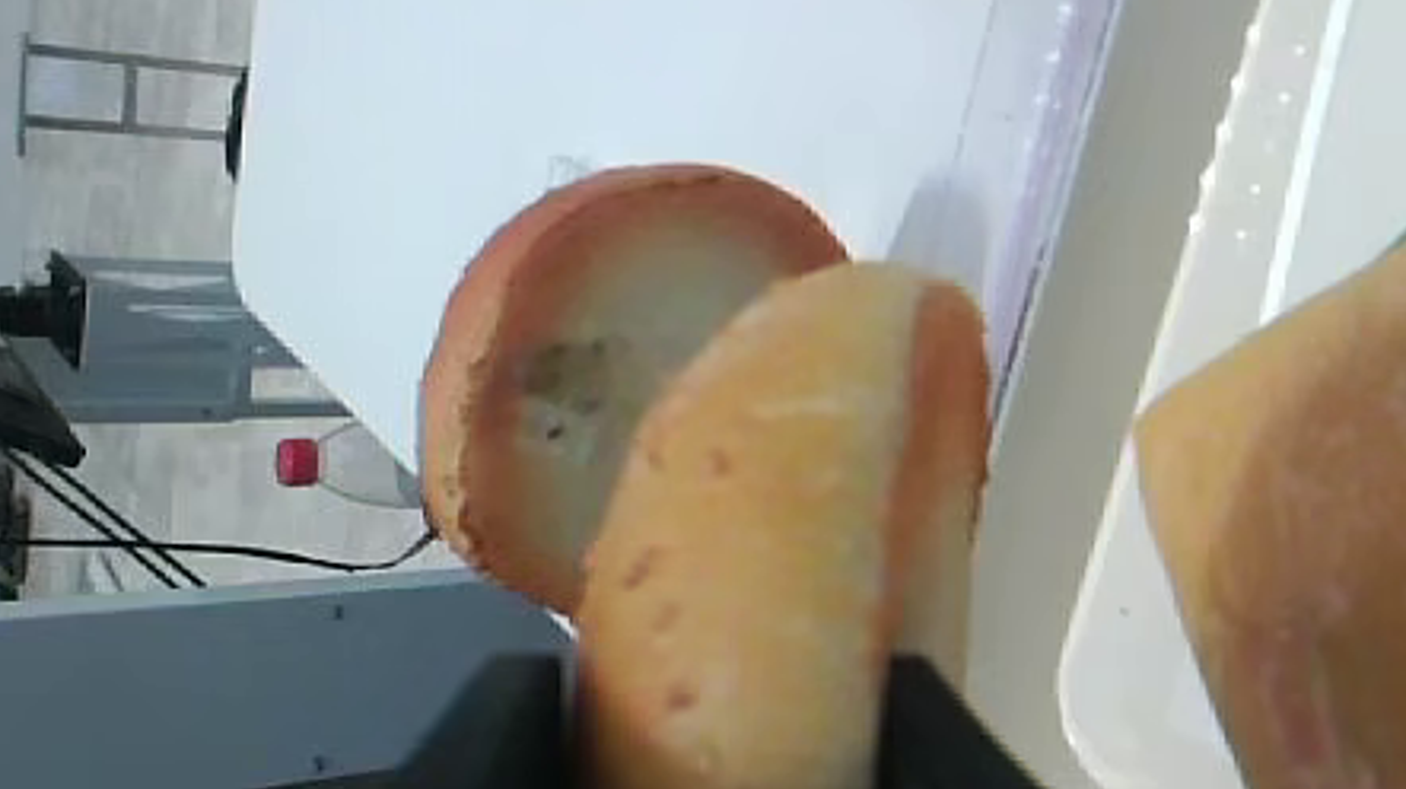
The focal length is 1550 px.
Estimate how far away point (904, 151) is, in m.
0.334
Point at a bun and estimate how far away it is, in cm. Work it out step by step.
Position in the image: (612, 281)
Edge pixels: (444, 535), (726, 173)
Apparent size = sqrt((726 - 444)^2 + (535 - 173)^2) = 459 px
Actual size ≈ 8.6 cm
Depth = focal length * actual size / apparent size = 1550 * 8.6 / 459 = 29.0 cm
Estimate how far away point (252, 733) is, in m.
0.970
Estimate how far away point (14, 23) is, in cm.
271.4
